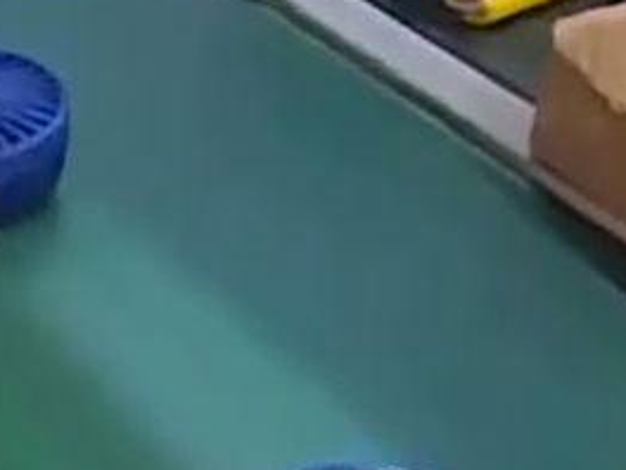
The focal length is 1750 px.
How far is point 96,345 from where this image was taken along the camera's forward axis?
0.645 m

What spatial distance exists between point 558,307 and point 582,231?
4.6cm

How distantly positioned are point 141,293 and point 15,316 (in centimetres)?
5.0

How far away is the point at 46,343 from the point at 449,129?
26.2 cm

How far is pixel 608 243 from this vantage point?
75.6 cm

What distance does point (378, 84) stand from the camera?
84.5cm

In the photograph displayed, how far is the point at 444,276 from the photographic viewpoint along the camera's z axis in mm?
773

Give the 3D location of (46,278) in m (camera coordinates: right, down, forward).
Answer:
(-0.102, 0.017, 0.665)

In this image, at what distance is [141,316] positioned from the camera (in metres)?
0.657

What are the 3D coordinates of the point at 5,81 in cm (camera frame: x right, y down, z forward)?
(-12.6, -6.3, 71.3)

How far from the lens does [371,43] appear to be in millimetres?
885

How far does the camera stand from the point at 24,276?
66.9 centimetres

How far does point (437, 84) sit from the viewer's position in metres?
0.850

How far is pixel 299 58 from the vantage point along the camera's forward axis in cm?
88.4

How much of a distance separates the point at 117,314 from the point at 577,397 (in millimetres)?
179

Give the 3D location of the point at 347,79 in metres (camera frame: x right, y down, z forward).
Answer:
(0.017, -0.077, 0.863)
